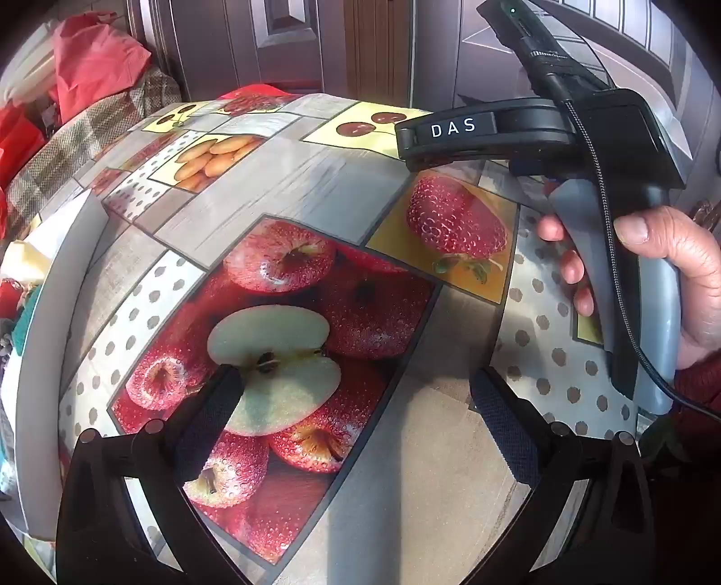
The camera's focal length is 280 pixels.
[request] Okay, the spot at pixel (543, 211) versus the spot at pixel (387, 93): which one's closer to the camera?
[reply] spot at pixel (543, 211)
[request] Camera distance of the spot at pixel (309, 434)? Use cm. Number only.
[reply] 10.1
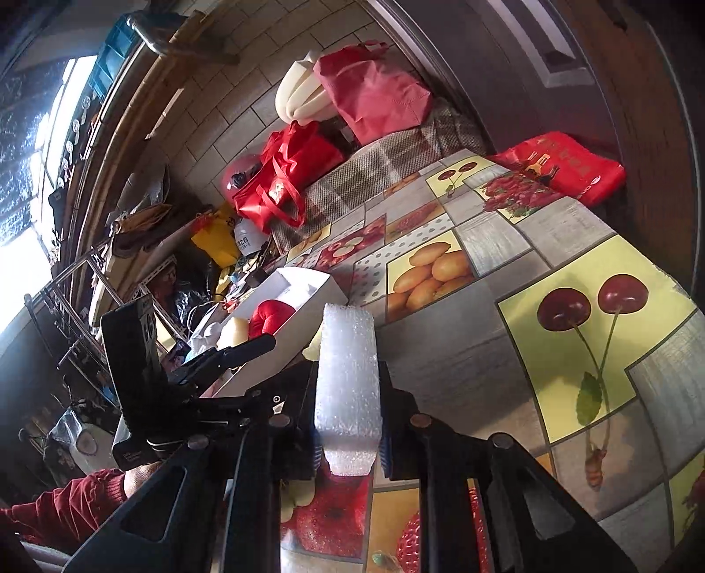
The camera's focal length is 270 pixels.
[request] Okay, the spot at pixel (551, 329) versus the spot at pixel (193, 306): which one's closer to the camera?
[reply] spot at pixel (551, 329)
[request] Camera distance of the spot at pixel (371, 517)? Use cm. Number only.
[reply] 12.0
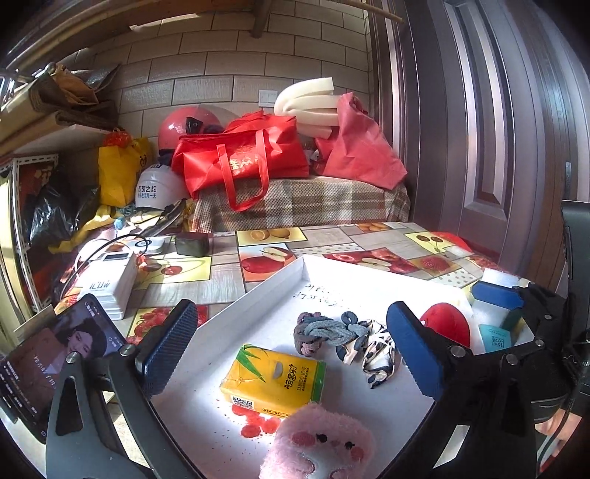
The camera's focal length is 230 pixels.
[request] Okay, the spot at pixel (234, 152) versus the spot at pixel (332, 380): which one's closer to the camera?
[reply] spot at pixel (332, 380)
[request] Camera distance of the spot at pixel (373, 132)? Use cm. Number only.
[reply] 68.9
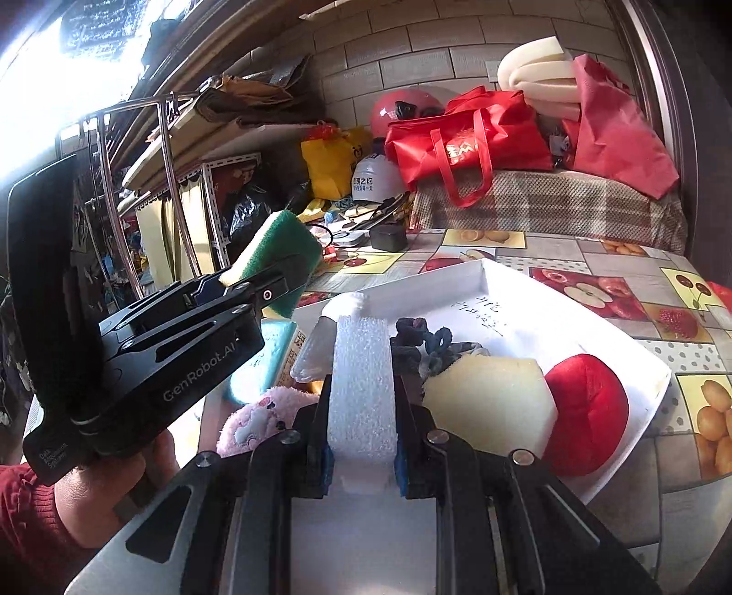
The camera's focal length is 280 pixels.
[request] Okay, the spot at pixel (124, 251) versus the spot at pixel (266, 95): which one's closer to the camera?
[reply] spot at pixel (124, 251)
[request] Camera distance of the spot at pixel (332, 143)? Use cm. Number only.
[reply] 79.0
